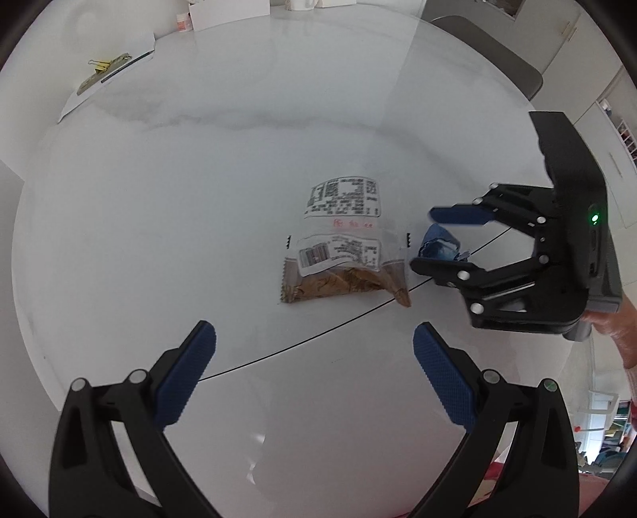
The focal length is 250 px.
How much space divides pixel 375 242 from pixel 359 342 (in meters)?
0.081

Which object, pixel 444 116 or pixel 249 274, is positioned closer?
pixel 249 274

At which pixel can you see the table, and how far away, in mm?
[159,199], 205 mm

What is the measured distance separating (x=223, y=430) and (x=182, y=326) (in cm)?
9.3

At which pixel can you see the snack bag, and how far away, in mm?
(344, 255), 163 mm

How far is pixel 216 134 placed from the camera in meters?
0.231

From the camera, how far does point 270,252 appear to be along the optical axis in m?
0.198

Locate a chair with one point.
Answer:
[489,55]

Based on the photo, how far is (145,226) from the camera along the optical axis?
0.644ft

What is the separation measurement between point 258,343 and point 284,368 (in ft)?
0.089

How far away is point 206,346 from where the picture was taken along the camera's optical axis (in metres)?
0.099

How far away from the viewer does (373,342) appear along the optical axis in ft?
0.600

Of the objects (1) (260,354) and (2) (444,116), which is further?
(2) (444,116)

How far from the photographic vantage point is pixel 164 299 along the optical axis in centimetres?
18.0

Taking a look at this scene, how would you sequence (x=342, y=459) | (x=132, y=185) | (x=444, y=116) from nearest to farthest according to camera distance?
(x=342, y=459) < (x=132, y=185) < (x=444, y=116)

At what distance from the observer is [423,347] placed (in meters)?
0.100

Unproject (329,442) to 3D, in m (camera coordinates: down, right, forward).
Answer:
(0.147, 0.012, 0.157)

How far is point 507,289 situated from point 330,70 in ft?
1.155

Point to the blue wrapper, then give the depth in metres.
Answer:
(438,245), 0.174 metres

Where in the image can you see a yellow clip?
[106, 67]

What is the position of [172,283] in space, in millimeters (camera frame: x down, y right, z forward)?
(20, -121, 184)

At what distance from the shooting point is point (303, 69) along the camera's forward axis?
27.7 cm
